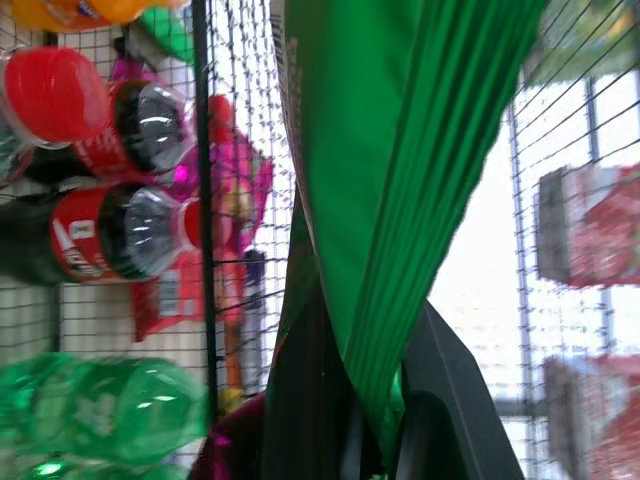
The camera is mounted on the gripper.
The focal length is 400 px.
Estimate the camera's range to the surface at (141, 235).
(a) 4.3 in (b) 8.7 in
(b)
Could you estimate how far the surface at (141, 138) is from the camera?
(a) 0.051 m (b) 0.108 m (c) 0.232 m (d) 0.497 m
(c)
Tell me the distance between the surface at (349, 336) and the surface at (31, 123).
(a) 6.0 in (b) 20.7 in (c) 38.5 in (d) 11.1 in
(a)
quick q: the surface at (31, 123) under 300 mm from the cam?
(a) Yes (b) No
(a)
